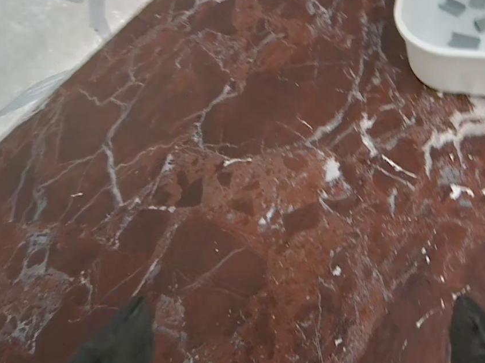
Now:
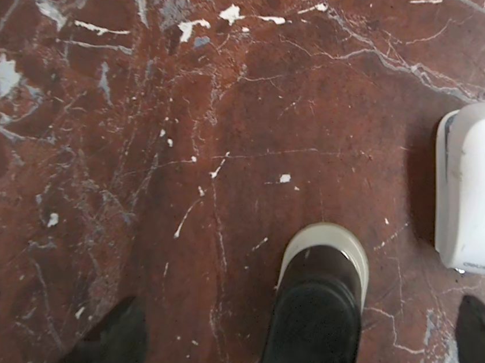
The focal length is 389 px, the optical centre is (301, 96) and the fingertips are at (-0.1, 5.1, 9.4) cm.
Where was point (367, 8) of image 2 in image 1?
out of view
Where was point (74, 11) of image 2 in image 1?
[383, 149]
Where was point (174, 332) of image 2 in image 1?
out of view
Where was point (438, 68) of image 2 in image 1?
out of view
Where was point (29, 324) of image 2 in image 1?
[304, 330]
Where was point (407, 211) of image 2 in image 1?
out of view
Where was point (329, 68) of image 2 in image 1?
out of view
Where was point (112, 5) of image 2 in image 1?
[409, 155]
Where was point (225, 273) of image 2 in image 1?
out of view
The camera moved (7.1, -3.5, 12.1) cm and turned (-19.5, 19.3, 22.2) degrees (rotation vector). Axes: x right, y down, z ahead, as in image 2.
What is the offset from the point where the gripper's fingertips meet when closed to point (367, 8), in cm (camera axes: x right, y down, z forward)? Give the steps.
Match in image 1: out of view, so can't triangulate
Depth ~ 19.4 cm
Right of the camera ~ 3.3 cm
Down from the camera ~ -4.1 cm
Offset = (right, down, depth) - fingertips = (3.3, -4.1, 19.4) - (-0.1, 5.1, 9.4) = (3.4, -9.2, 10.0) cm
Between the fingers? no
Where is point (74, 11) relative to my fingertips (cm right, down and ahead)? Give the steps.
Match in image 1: (383, 149)
Lens distortion: small
Corrected for the turn = (383, 149) rotated by (19.5, -19.3, -22.2) degrees = (241, 8)
Shift in x = 241 - 74 = 167 px
Pixels from centre = 241 - 301 = -60 px
Depth = (focal length * move right - pixels from centre * move ahead) / shift = (389 * 7.1 - (-60) * 12.1) / 167 = (2761.9 - (-726)) / 167 = 3487.9 / 167 = 20.9 cm
Right of the camera ~ -12.2 cm
Down from the camera ~ -4.3 cm
Offset = (right, down, depth) - fingertips = (-12.2, -4.3, 20.9) - (-0.1, 5.1, 9.4) = (-12.1, -9.4, 11.5) cm
Between the fingers? no
